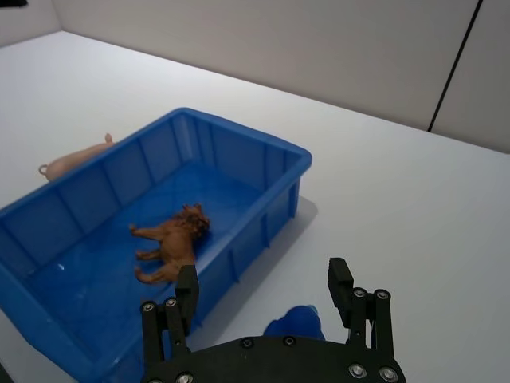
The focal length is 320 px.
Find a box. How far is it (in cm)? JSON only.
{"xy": [240, 132], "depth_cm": 33.3}
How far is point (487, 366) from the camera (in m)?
0.224
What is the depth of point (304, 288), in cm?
27.4
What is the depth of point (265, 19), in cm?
50.9
